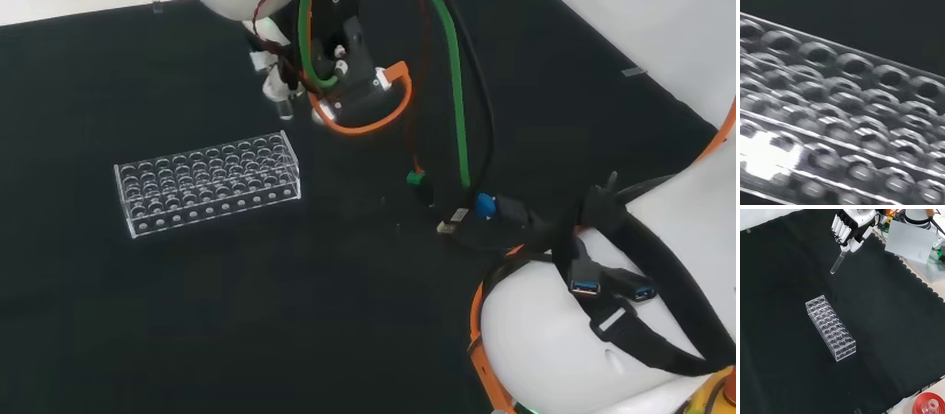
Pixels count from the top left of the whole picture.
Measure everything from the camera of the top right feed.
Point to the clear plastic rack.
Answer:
(784, 128)

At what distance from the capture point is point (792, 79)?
437 mm

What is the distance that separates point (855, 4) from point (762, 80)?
0.154 m

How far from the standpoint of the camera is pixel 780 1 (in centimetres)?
55.0

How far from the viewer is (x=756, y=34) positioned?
45.1cm

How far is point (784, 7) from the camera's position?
1.786ft

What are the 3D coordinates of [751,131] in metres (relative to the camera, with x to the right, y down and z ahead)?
(-0.058, 0.018, 0.426)

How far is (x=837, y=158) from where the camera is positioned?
420 mm

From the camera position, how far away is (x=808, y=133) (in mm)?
420

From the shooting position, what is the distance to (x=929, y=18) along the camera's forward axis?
0.560 meters

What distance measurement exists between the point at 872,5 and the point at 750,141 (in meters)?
0.195

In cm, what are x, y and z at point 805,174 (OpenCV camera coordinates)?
(-2.3, 4.5, 41.4)

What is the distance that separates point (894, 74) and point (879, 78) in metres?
0.010

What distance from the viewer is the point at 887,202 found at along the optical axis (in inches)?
15.95

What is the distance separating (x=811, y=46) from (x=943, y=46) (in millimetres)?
135
